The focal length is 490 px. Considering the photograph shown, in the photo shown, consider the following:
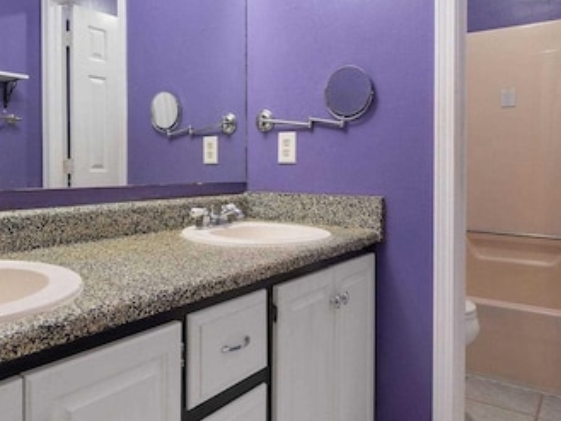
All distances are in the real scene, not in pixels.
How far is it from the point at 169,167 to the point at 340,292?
710 millimetres

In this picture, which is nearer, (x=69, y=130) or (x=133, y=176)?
(x=69, y=130)

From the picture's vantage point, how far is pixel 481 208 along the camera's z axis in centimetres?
315

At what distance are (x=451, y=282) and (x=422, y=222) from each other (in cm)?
19

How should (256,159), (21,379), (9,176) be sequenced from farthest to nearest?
(256,159), (9,176), (21,379)

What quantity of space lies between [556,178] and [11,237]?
285 centimetres

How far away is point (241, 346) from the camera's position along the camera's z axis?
41.3 inches

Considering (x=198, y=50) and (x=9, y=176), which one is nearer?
(x=9, y=176)

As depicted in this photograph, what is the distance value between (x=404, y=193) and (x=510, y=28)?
1.93 m

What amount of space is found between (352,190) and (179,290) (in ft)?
3.28

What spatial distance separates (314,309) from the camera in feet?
4.29

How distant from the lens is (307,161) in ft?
5.99

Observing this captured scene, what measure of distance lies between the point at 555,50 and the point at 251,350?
2.67 metres

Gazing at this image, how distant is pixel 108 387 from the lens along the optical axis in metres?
0.75

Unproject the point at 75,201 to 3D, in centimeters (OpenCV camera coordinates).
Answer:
(-59, -2, 135)

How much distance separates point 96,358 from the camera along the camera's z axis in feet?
2.38

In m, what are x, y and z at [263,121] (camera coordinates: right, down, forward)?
(-0.08, -0.35, 1.91)

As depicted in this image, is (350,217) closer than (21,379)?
No

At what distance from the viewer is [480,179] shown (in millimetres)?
3139

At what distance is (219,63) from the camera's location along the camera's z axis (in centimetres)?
185

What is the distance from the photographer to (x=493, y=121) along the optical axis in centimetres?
309

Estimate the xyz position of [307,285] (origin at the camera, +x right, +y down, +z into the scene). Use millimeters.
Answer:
(58, 182, 1265)

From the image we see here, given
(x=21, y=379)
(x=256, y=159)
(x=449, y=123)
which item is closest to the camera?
(x=21, y=379)
